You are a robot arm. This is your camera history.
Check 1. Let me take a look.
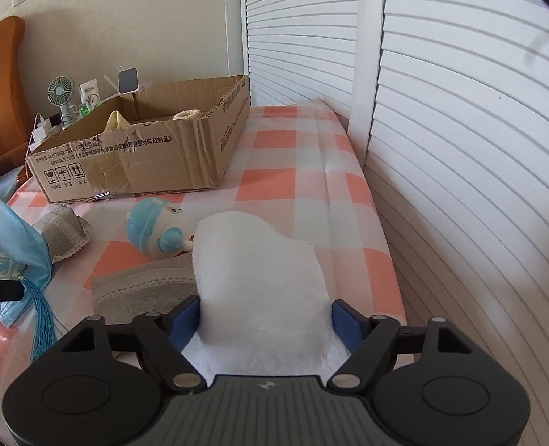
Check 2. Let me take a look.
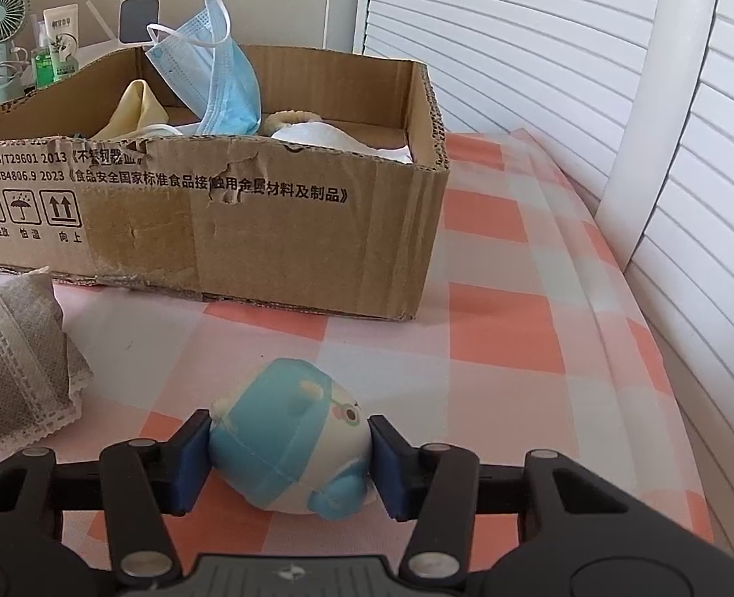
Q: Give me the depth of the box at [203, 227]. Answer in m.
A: About 0.190 metres.
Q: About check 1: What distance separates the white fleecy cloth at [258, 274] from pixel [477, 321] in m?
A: Looks like 0.266 metres.
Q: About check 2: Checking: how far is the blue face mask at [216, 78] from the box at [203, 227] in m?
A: Just about 0.160 metres.
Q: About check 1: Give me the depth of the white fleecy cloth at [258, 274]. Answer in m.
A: Somewhere near 0.127 metres.
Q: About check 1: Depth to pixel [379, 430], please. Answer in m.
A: The camera is 0.038 metres from pixel [379, 430].
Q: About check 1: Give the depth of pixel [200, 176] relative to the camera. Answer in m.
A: Looks like 0.247 metres.
